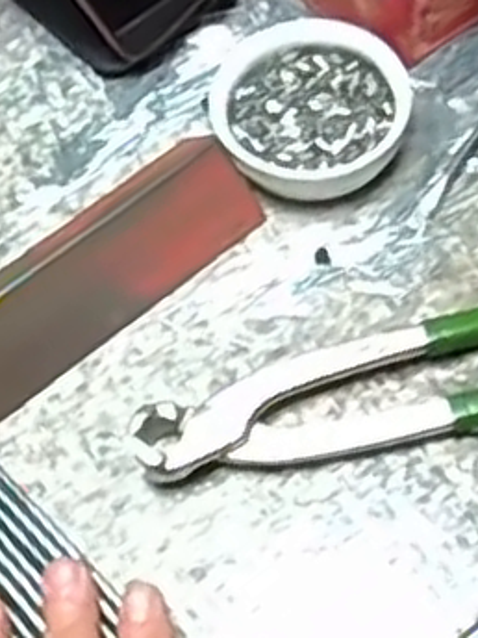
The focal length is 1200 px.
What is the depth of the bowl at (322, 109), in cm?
45.4
